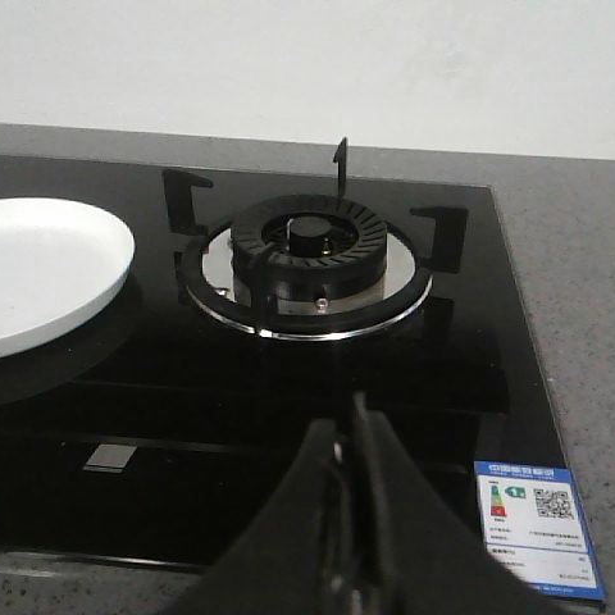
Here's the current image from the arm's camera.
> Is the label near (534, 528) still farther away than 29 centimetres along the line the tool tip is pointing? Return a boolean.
false
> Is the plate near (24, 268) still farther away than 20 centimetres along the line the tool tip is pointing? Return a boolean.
true
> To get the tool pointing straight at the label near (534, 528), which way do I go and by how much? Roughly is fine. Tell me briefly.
It needs 8 centimetres right and 12 centimetres down.
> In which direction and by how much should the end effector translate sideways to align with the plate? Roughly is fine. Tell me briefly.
Looks like 22 centimetres left.
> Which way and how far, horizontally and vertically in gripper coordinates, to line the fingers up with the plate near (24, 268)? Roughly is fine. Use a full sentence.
It's 22 centimetres left and 7 centimetres down in the gripper's frame.
